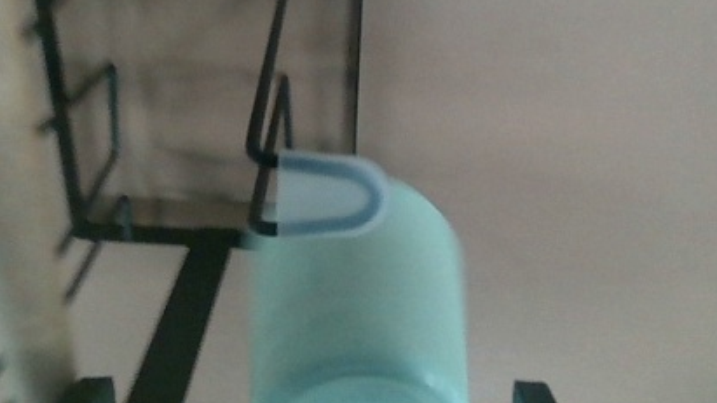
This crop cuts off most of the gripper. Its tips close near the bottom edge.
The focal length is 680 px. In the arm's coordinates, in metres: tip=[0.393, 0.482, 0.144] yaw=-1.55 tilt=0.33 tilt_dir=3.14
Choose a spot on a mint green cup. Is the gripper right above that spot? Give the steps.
Mint green cup: at (361, 358)
Where the gripper would land: (337, 138)
Gap right in the picture ≈ 0.010 m
Gap up in the picture ≈ -0.021 m
Picture right, in the arm's axes = (cos(yaw), sin(yaw)) = (cos(-1.55), sin(-1.55)) = (0.021, -1.000)
Picture up, in the arm's axes = (-sin(yaw), cos(yaw)) = (1.000, 0.021)
Move = gap right × picture right + gap up × picture up = 0.010 × (0.021, -1.000) + (-0.021) × (1.000, 0.021) = (-0.021, -0.010) m
Target = tip + move = (0.393, 0.482) + (-0.021, -0.010) = (0.372, 0.472) m
Length of the move = √((-0.021)² + (-0.010)²) = 0.023 m
Lined up (within 0.02 m)? 0.023 ≥ 0.02, so no
